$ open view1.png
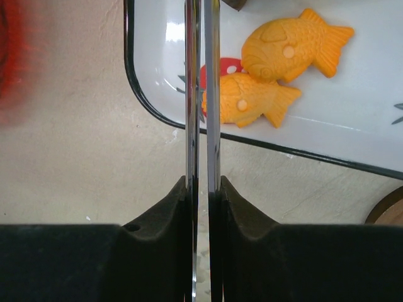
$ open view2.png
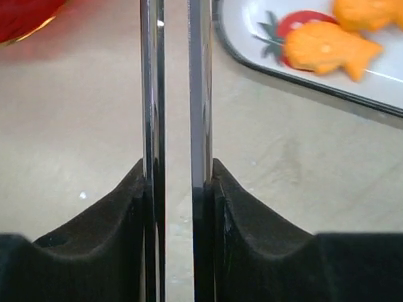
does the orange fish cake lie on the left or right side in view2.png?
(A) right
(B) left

(A)

